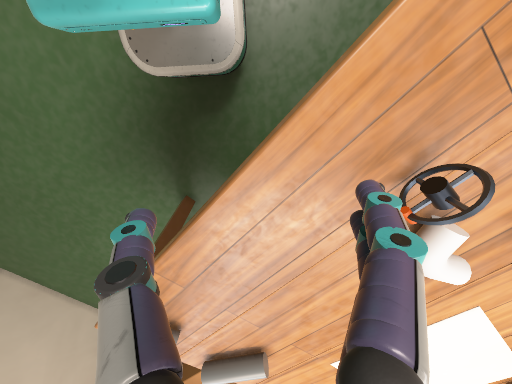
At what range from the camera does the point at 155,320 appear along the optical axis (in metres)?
0.060

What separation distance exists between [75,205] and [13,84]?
0.690 meters

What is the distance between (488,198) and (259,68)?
0.944 meters

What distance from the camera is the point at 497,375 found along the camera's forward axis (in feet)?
2.542

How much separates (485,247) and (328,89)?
0.535m

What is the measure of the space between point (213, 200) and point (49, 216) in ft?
5.237

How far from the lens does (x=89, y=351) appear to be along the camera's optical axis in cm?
162.8

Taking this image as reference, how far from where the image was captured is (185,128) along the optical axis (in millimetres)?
1087

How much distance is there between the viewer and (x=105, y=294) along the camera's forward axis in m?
0.066

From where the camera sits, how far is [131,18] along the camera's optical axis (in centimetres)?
32.9

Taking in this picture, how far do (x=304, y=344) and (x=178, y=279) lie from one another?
1.591 feet

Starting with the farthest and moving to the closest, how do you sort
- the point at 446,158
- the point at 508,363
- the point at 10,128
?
the point at 10,128 > the point at 508,363 > the point at 446,158

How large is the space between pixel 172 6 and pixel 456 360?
1.280 meters

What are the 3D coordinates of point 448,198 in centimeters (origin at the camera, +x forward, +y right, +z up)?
(31.3, 29.4, -1.0)

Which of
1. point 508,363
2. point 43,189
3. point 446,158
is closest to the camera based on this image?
point 446,158

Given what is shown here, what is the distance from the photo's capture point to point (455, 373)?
30.29 inches

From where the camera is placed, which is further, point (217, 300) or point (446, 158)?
point (217, 300)

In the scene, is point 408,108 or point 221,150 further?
point 221,150

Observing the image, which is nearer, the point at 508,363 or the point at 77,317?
the point at 508,363

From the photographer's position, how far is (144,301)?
6.4 centimetres

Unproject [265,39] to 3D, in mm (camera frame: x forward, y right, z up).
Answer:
(903, 42, 672)

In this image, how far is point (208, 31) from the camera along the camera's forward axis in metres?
0.696

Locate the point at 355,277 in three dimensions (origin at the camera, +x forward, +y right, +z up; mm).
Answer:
(530, 257, -221)
